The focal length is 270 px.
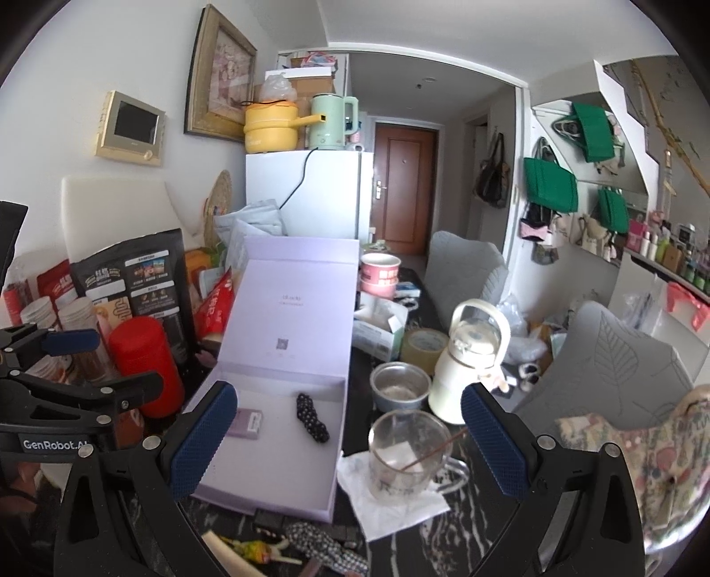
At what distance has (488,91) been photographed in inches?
60.85

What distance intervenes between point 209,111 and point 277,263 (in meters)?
0.621

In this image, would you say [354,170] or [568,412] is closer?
[568,412]

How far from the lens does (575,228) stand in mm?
1553

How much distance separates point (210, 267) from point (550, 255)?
7.002ft

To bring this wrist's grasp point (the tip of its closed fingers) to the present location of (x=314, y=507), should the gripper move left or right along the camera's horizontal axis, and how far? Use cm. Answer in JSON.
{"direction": "left", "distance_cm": 4.2}

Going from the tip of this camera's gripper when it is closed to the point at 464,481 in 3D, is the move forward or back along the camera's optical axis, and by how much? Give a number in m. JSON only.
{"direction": "forward", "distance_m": 0.107}

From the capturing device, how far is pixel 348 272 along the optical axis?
0.509m

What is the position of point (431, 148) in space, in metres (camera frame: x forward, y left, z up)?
(3.305, -1.173, 2.180)

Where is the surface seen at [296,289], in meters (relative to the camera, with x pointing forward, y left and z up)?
(0.488, 0.095, 0.025)

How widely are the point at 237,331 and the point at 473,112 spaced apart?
3.004 meters

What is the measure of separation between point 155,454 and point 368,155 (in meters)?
1.076

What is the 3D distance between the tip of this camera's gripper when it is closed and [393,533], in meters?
0.256

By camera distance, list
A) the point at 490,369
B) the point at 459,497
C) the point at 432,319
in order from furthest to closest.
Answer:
the point at 432,319 > the point at 490,369 > the point at 459,497

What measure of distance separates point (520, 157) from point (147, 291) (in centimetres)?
206.9

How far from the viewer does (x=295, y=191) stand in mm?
980

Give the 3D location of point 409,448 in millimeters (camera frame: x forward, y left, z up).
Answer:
(276, -69, -166)

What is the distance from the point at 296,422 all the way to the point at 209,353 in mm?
224

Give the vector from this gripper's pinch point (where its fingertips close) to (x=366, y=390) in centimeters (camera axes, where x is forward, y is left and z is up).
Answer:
(33.4, -3.0, -11.8)

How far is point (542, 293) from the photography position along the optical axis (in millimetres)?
1786

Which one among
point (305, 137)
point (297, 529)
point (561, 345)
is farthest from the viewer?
point (561, 345)

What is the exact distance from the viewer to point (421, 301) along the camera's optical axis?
0.812m

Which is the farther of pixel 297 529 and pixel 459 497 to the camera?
pixel 459 497

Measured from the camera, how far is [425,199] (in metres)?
3.647

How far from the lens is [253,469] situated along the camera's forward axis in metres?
0.299

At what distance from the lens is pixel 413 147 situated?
3326 millimetres

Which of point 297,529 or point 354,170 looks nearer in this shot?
point 297,529
